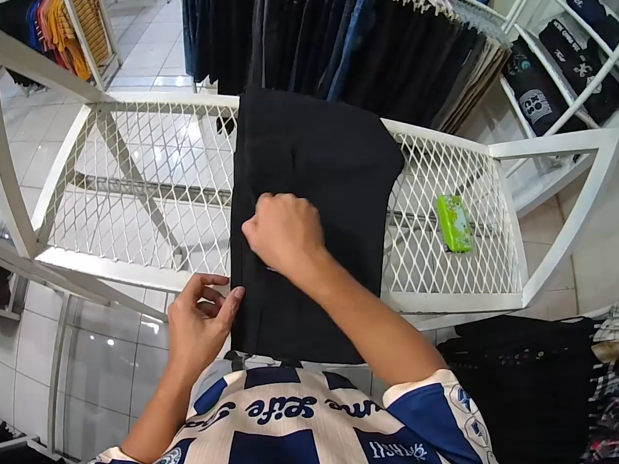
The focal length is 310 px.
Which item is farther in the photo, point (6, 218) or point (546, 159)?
point (546, 159)

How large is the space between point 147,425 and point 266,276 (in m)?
0.268

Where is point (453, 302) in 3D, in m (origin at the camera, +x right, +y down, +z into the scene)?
(0.252, 0.123, 0.481)

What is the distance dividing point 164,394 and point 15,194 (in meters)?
0.380

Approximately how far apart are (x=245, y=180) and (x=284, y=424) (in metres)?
0.345

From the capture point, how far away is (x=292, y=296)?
0.410 m

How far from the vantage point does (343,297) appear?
1.099 feet

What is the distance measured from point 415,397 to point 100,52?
104.64 inches

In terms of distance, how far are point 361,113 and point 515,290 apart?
0.491 m

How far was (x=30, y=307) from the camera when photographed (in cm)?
114.6

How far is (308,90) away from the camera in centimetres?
134.4

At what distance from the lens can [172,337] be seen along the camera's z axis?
34.1cm

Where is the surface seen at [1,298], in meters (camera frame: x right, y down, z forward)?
(-1.598, 0.404, 0.968)

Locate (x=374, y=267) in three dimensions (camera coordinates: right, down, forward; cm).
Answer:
(9.8, 5.3, 45.3)

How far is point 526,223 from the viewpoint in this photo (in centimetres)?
209.0

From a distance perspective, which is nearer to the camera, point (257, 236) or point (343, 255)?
point (257, 236)

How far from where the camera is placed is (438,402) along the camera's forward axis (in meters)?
0.289

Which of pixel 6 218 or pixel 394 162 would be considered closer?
pixel 6 218

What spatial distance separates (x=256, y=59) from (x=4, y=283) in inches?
68.69

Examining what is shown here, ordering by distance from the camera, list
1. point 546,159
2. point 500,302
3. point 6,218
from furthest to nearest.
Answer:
point 546,159, point 500,302, point 6,218

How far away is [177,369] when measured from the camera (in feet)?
1.050

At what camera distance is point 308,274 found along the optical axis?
33.6cm

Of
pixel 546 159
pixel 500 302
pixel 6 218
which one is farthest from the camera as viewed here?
pixel 546 159
